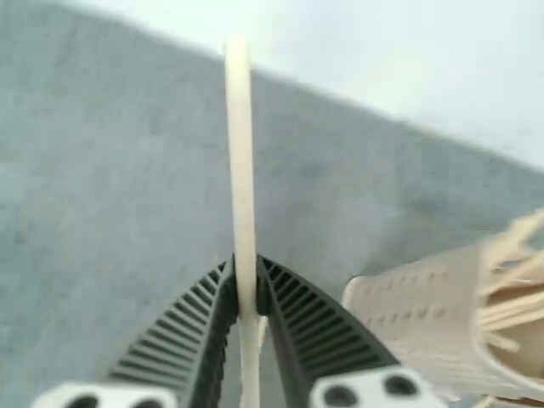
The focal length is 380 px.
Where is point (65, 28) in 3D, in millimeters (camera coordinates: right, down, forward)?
(-186, -160, 349)

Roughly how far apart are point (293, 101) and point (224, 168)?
0.366 ft

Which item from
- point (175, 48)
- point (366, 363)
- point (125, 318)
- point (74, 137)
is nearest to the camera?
point (366, 363)

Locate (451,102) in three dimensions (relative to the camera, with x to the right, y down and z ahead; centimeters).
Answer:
(18.9, -10.7, 40.2)

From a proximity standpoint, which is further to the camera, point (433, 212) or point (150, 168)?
point (433, 212)

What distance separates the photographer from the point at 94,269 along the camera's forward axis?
0.974 feet

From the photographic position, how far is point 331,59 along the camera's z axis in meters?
0.370

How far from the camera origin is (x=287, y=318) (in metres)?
0.100

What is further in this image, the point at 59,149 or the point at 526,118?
the point at 526,118

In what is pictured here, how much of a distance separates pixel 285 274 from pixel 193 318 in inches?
1.34

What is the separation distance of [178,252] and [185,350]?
0.242 m

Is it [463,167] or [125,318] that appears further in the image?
[463,167]

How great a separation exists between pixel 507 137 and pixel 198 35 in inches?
14.09

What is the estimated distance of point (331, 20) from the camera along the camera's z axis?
332mm

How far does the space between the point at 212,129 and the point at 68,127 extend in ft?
0.399

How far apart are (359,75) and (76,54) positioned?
26.6 cm

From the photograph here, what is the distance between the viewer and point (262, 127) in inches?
15.13

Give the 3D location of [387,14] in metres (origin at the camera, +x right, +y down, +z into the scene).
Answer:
(0.097, -0.158, 0.320)

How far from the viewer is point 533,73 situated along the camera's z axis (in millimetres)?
355

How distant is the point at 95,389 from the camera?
0.236ft

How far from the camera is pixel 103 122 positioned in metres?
0.334

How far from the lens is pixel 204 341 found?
8.9 centimetres

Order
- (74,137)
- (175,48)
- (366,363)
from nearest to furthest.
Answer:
(366,363), (74,137), (175,48)
